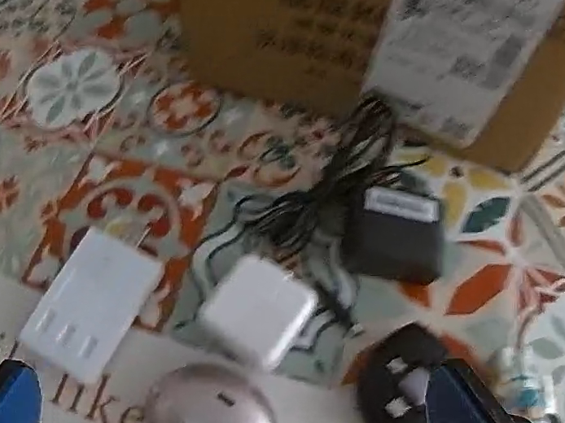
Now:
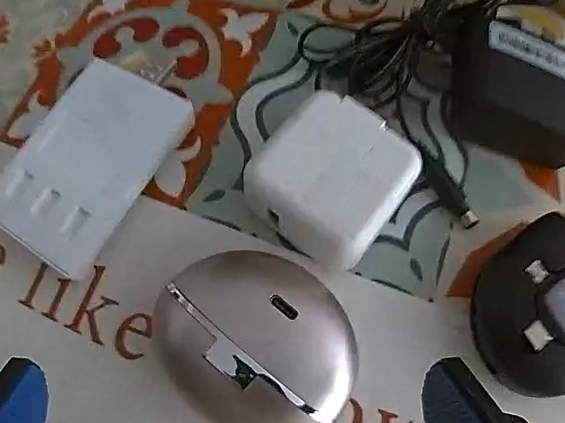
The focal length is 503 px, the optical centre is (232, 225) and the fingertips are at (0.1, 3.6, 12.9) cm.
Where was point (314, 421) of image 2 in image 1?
out of view
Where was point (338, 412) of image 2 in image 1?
out of view
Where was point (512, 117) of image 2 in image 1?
[384, 257]
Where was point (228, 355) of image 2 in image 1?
out of view
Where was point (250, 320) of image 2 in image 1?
[205, 408]
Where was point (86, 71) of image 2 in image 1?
[85, 237]
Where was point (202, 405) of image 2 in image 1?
out of view
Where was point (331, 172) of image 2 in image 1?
[253, 312]
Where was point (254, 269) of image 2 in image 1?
[205, 376]
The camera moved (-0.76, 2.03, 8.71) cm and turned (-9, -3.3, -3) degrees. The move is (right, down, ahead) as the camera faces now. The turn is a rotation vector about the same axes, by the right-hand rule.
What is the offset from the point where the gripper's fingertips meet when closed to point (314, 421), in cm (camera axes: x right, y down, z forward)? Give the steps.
Match in image 1: out of view, so can't triangulate
Depth by eye ≈ 12.8 cm
Right of the camera ≈ 2.2 cm
Down from the camera ≈ 5.3 cm
From the fingertips = (right, down, depth) - fingertips = (2.2, 5.3, 12.8) - (0.1, 3.6, 12.9) = (2.1, 1.7, -0.1) cm
Between the fingers? maybe
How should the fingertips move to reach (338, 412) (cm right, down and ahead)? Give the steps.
Match in image 1: out of view, so can't triangulate
Depth by eye ≈ 13.2 cm
Right of the camera ≈ 3.0 cm
Down from the camera ≈ 5.2 cm
From the fingertips = (right, down, depth) - fingertips = (3.0, 5.2, 13.2) - (0.1, 3.6, 12.9) = (2.9, 1.6, 0.3) cm
Between the fingers? maybe
